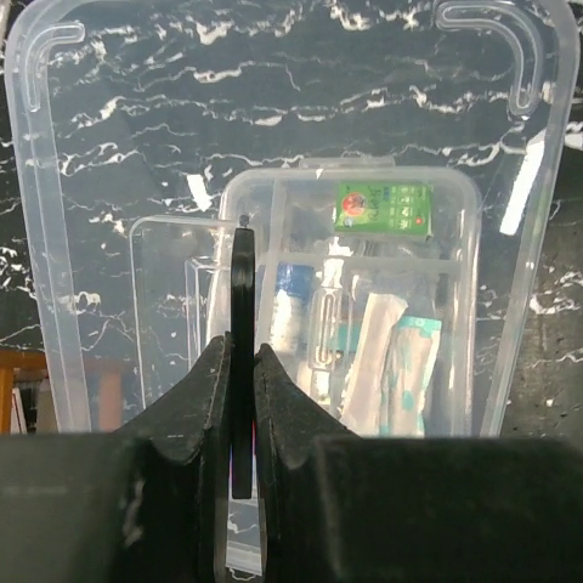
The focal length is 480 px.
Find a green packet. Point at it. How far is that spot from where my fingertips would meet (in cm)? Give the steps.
Where the fingertips would meet: at (244, 355), depth ≈ 14.9 cm
Green packet: at (383, 207), depth ≈ 28.9 cm
Forward = object depth - fingertip depth = 28.9 - 14.9 = 14.0 cm
Right of the fingertips ≈ 8.3 cm
Down from the fingertips ≈ -7.2 cm
Distance = sqrt(forward^2 + right^2 + down^2) = sqrt(14.0^2 + 8.3^2 + (-7.2)^2) = 17.8 cm
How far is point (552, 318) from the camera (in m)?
0.363
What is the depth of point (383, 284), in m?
0.289
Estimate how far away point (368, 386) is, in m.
0.276
